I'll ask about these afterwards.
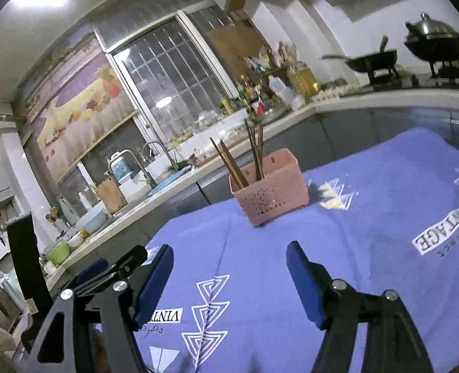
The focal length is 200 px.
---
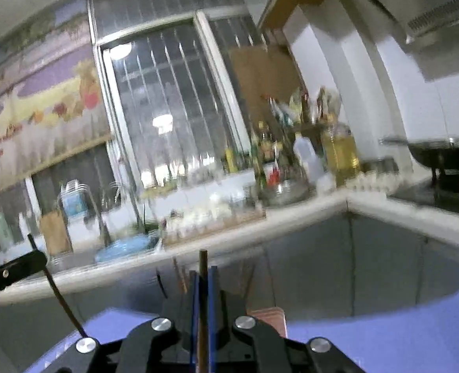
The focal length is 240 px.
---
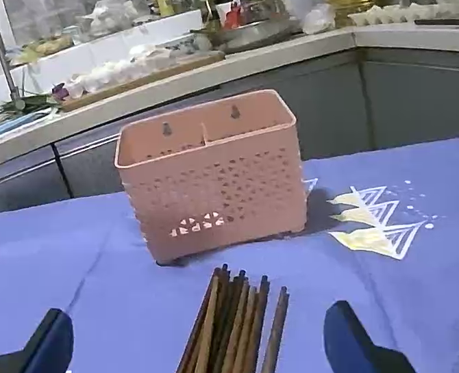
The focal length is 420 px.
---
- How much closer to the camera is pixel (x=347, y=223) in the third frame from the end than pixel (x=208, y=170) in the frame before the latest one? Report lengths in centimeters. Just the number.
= 103.0
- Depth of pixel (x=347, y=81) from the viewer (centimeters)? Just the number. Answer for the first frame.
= 102.8
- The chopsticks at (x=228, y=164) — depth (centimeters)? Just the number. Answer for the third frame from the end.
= 51.8
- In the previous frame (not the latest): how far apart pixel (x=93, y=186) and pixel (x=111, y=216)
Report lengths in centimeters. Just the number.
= 24.8
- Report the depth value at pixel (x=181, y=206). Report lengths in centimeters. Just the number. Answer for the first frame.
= 96.2
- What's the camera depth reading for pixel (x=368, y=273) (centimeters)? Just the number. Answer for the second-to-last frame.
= 78.1
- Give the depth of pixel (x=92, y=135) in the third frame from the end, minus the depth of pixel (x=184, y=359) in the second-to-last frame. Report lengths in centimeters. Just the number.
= 124.8
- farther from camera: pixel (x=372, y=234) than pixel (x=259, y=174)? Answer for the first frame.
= Nope
